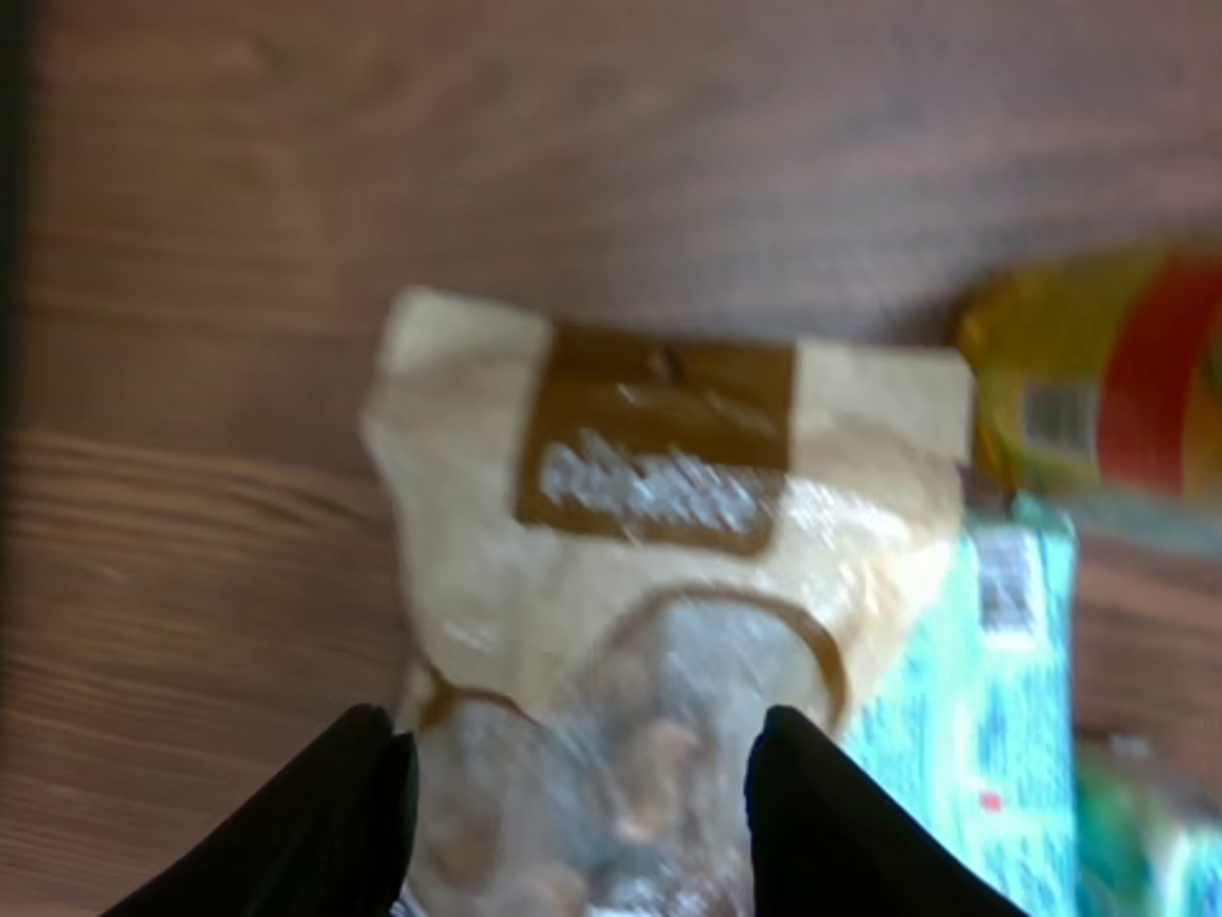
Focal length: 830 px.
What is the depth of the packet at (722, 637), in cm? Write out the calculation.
Physical size ~ 12.9 cm
Edges: (409, 601), (894, 657)
Size in pixels = sqrt((894 - 409)**2 + (657 - 601)**2) = 488 px
Distance from the camera = focal length * physical size / size in pixels = 830 * 12.9 / 488 = 21.9 cm
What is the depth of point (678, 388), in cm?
22.2
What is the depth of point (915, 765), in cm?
22.2
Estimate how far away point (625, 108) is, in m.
0.230
